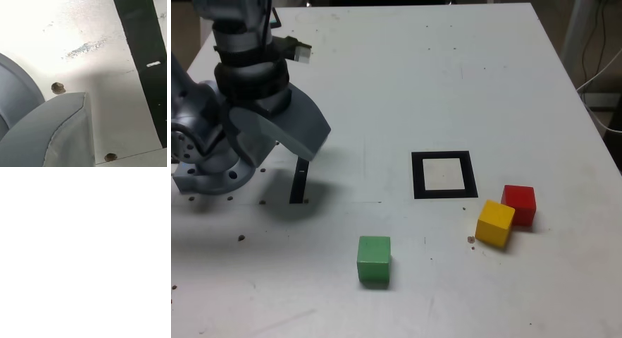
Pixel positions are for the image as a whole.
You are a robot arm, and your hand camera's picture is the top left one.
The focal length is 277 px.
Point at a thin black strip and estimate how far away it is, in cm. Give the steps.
Location: (146, 50)
Edges: (130, 50), (163, 39)
Size in the image = √((163 − 130)² + (50 − 39)²) = 35 px
True size ≈ 2.0 cm
Depth = focal length × true size ÷ size in the image = 277 × 2.0 ÷ 35 = 15.8 cm
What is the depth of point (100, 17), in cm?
15.6
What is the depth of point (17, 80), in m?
0.171
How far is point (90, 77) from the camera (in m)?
0.178
